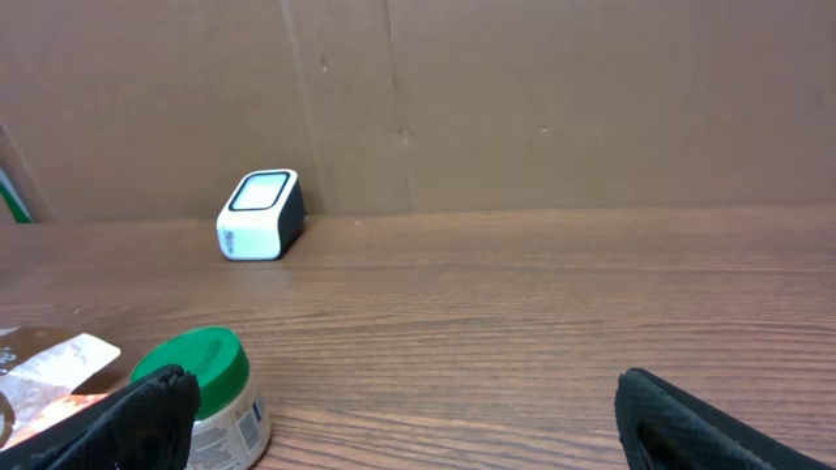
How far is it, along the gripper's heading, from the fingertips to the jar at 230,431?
11.5 centimeters
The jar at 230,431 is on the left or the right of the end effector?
left
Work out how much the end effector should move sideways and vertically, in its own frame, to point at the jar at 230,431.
left 11.5 centimeters, then down 15.1 centimeters
